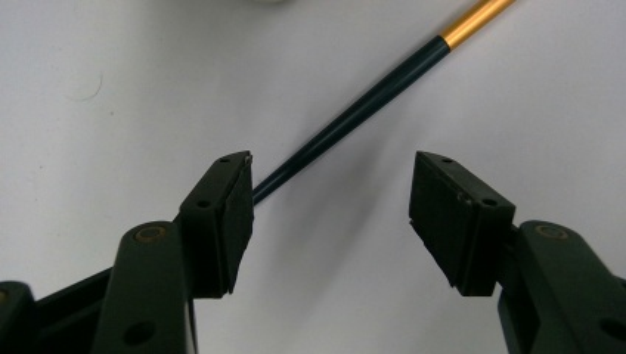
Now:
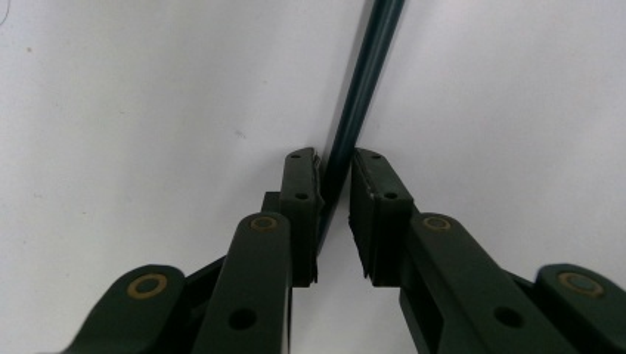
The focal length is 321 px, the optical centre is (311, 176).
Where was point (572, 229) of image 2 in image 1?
hidden
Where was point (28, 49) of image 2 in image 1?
[112, 114]
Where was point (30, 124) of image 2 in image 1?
[107, 166]
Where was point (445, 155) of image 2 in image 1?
hidden
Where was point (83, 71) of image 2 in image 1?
[148, 131]
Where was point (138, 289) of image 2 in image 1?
on the gripper
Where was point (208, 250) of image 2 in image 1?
hidden
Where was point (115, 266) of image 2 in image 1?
hidden
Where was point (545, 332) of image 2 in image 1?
on the gripper
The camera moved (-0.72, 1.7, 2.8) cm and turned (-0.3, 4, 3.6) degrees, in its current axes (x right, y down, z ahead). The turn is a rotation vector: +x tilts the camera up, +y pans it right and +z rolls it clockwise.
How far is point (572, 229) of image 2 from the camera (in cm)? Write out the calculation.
In image 1: hidden, so can't triangulate
Depth ~ 11.3 cm
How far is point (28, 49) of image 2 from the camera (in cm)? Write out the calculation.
In image 1: (112, 114)
Lens distortion: small
With the camera's turn undone = (112, 114) rotated by (0.3, -4, -3.6) degrees = (76, 123)
Parallax in y = 123 - 49 = 74 px
Pixels from centre = 123 - 176 = -53 px
Depth = (focal length * move down - pixels from centre * move ahead) / parallax = (321 * 1.7 - (-53) * 2.8) / 74 = (545.7 - (-148.4)) / 74 = 694.1 / 74 = 9.4 cm
